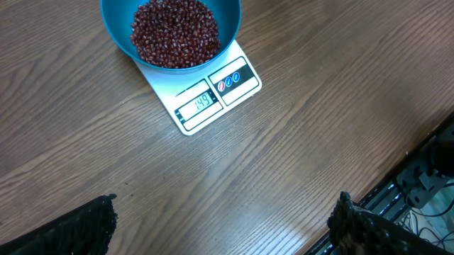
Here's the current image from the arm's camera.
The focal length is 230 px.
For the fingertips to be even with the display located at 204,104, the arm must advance 0.27 meters.
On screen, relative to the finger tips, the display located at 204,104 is higher.
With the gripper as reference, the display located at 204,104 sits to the left.
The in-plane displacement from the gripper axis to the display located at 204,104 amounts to 0.04 meters left and 0.05 meters down.
